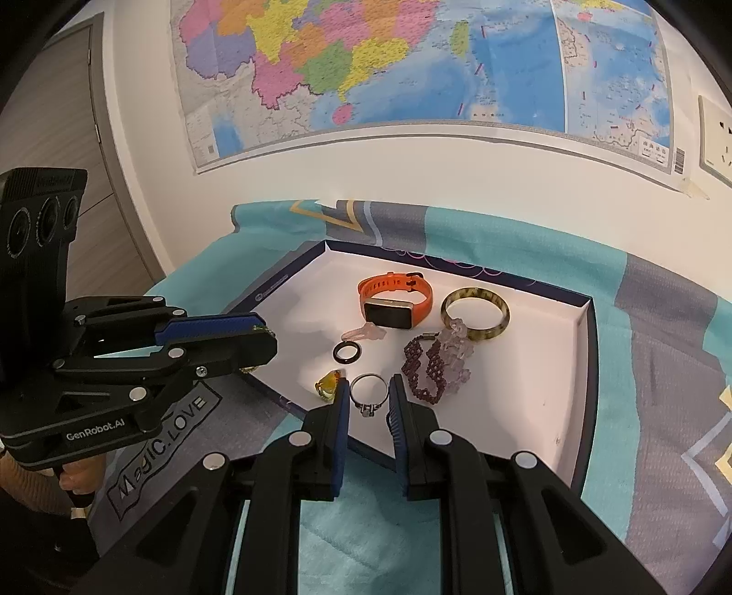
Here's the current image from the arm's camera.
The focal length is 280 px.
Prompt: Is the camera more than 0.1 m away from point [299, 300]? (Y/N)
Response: Y

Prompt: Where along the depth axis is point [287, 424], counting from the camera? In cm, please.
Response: 18.4 cm

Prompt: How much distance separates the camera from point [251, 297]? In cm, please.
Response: 26.4 cm

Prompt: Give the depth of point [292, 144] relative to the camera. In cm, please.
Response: 38.2 cm

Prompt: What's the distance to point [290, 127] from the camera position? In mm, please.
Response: 360 mm

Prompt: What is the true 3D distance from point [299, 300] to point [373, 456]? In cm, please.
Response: 19.3 cm

